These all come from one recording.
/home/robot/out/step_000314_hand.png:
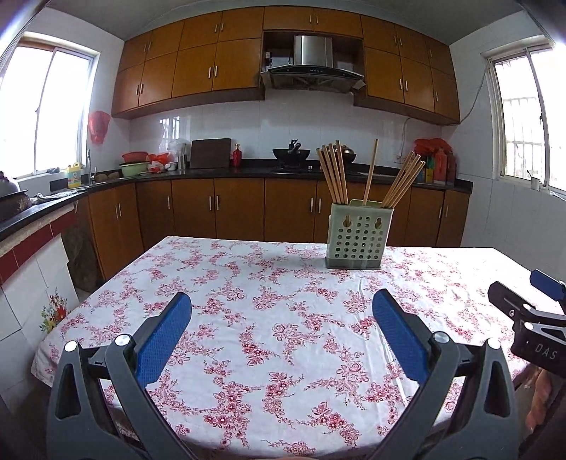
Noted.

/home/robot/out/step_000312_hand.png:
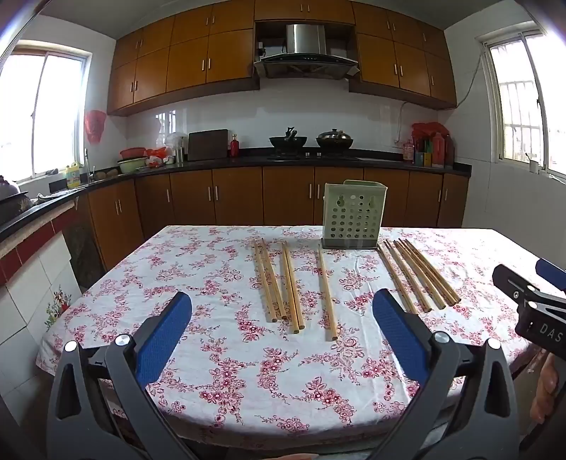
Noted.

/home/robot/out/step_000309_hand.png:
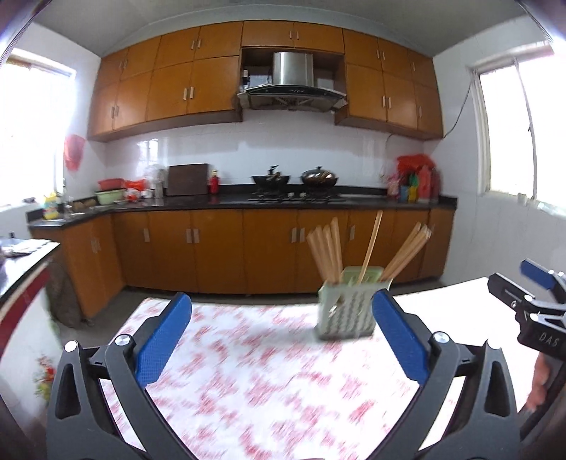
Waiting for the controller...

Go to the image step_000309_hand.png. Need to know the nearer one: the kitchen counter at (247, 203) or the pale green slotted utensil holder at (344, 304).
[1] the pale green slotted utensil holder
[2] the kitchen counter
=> 1
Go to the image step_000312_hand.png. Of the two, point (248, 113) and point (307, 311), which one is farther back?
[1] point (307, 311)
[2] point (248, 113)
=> 2
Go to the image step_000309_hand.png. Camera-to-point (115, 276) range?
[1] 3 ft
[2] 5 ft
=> 2
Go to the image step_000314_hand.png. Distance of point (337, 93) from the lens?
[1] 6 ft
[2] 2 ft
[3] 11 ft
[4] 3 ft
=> 1
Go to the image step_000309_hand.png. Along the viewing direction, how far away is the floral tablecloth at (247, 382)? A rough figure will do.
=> 1 ft
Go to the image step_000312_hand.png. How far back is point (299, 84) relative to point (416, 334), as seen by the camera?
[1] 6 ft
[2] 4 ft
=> 1
